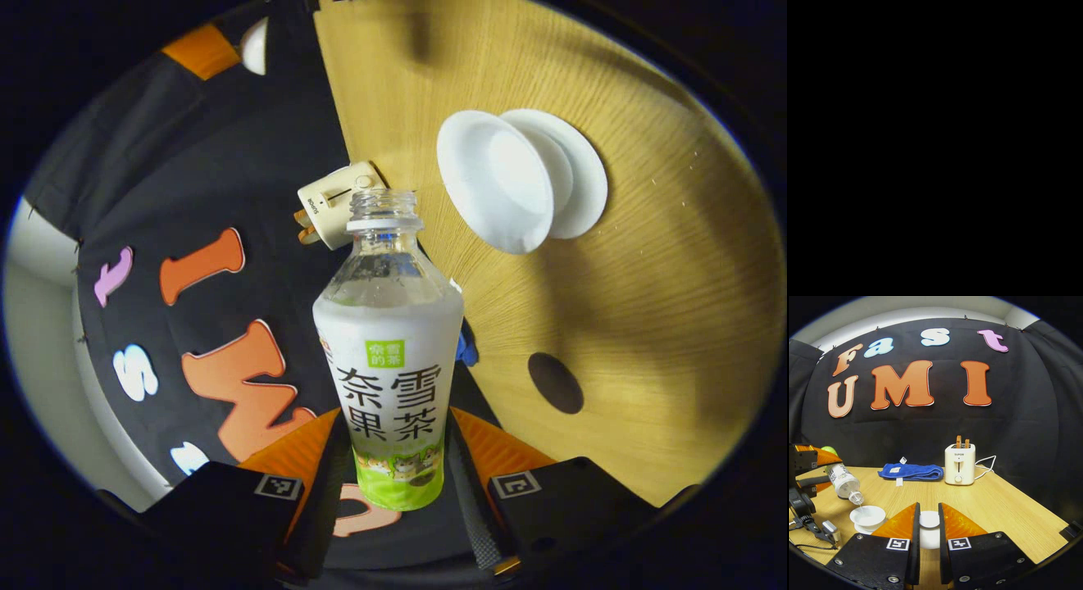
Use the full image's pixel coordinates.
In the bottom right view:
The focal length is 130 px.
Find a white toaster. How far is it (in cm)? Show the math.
Pixel: (959, 463)
Endpoints: (945, 462), (975, 464)
Size in pixels = √((975 − 945)² + (464 − 462)²) = 30 px
Real size ≈ 11.4 cm
Depth = focal length × real size ÷ size in pixels = 130 × 11.4 ÷ 30 = 49.4 cm
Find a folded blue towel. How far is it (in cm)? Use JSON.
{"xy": [911, 472], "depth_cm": 60.2}
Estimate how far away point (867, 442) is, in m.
0.731
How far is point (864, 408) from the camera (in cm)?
68.4
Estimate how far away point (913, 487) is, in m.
0.493
